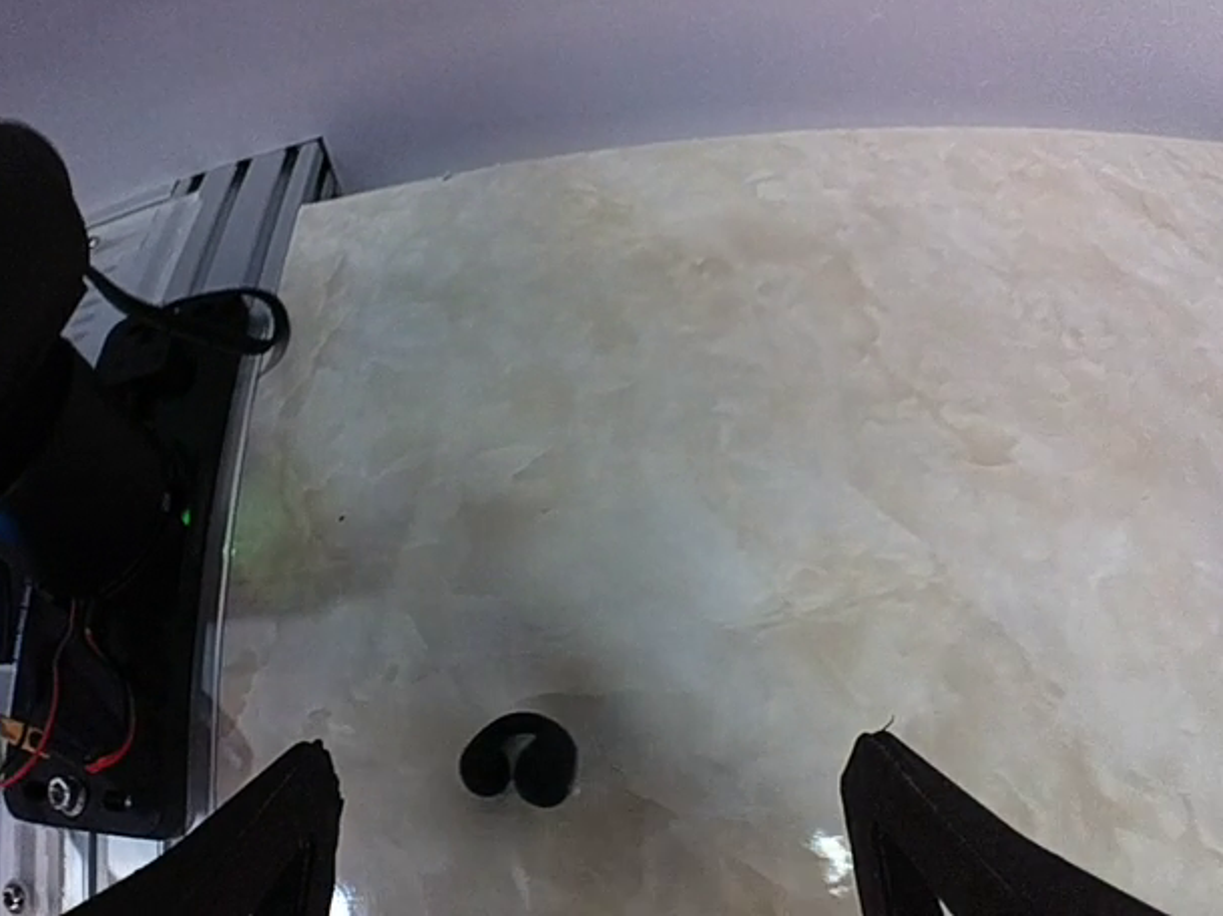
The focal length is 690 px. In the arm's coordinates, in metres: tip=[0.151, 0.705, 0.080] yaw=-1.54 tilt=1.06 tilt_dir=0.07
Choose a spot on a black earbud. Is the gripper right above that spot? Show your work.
Black earbud: pixel (543, 774)
Where the gripper would land: (613, 812)
Error right in the picture ≈ -0.016 m
Error up in the picture ≈ 0.009 m
Picture right, in the arm's axes = (cos(yaw), sin(yaw)) = (cos(-1.54), sin(-1.54)) = (0.031, -1.000)
Picture up, in the arm's axes = (-sin(yaw), cos(yaw)) = (1.000, 0.031)
Move = error right × picture right + error up × picture up = -0.016 × (0.031, -1.000) + 0.009 × (1.000, 0.031) = (0.009, 0.016) m
Goal = tip + move = (0.151, 0.705) + (0.009, 0.016) = (0.160, 0.721) m
Distance to move = √(0.009² + 0.016²) = 0.018 m
Lined up (within 0.02 m)? 0.018 < 0.02, so yes
